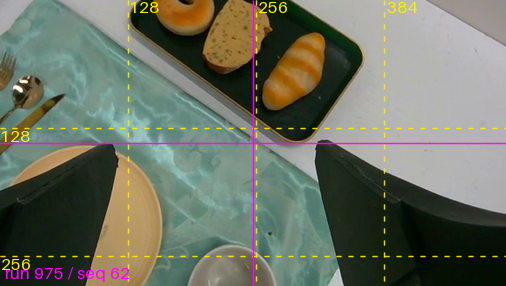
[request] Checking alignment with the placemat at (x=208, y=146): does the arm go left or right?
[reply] left
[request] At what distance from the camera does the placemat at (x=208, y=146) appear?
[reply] 45.2 cm
